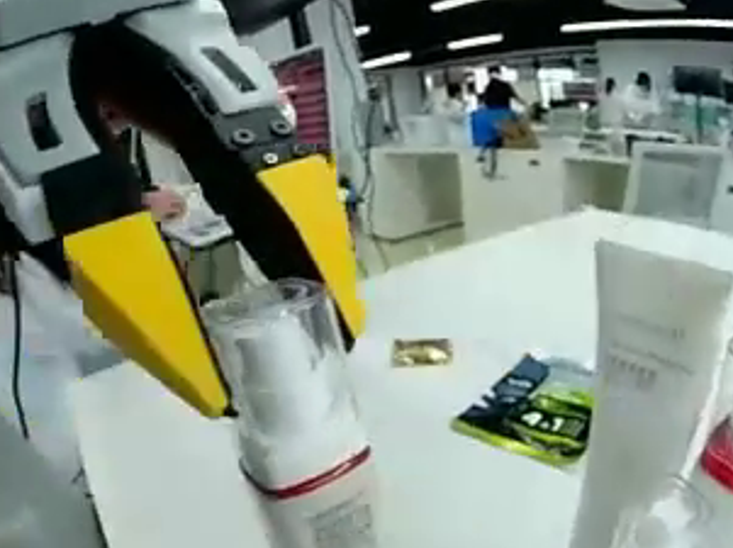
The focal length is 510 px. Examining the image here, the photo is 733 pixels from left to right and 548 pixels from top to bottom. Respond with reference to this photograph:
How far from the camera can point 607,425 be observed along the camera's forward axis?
0.633 feet

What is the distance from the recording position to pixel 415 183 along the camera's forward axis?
12.954ft

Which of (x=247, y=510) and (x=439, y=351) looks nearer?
(x=247, y=510)

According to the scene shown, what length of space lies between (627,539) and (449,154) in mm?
3612

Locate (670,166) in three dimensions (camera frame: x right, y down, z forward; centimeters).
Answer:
(112.8, -43.1, 162.9)

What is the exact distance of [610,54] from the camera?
4.815m

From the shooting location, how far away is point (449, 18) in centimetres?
513.3

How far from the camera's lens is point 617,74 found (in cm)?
477.7

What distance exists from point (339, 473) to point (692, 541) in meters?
0.132

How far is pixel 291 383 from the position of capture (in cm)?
10.1

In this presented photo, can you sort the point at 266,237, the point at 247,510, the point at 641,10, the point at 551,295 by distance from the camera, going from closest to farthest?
the point at 266,237
the point at 247,510
the point at 551,295
the point at 641,10

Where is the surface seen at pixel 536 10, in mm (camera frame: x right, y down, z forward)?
(1957, -2908, 4905)

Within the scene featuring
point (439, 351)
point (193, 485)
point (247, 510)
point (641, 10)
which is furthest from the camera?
point (641, 10)

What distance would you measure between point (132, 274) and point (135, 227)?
11mm

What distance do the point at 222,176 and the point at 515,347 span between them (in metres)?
0.452

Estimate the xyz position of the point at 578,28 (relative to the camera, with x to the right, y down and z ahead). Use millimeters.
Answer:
(2397, -2735, 4845)

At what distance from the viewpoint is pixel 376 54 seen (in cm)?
539.6

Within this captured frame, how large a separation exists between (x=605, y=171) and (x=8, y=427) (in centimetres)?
271.3

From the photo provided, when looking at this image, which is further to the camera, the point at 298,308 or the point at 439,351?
the point at 439,351

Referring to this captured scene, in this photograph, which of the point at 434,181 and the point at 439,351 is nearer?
the point at 439,351

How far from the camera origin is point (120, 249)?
98 millimetres

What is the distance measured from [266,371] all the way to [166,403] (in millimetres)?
449

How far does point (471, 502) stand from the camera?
0.312 metres
